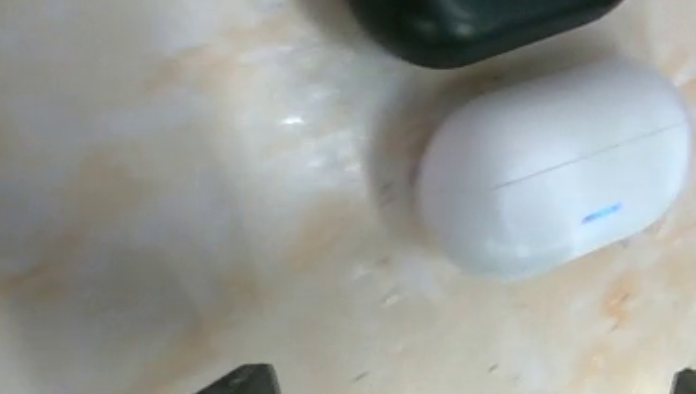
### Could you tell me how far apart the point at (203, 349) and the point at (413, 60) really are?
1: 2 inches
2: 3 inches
2

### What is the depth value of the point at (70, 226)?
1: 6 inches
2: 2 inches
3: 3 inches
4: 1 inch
1

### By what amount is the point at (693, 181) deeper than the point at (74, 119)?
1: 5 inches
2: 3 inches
2

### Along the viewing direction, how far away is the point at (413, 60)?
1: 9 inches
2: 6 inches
2

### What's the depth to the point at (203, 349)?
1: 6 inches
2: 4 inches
1

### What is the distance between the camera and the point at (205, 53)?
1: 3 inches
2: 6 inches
2

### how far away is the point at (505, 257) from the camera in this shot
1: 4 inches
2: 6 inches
2

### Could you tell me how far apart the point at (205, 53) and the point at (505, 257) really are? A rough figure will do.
3 inches.

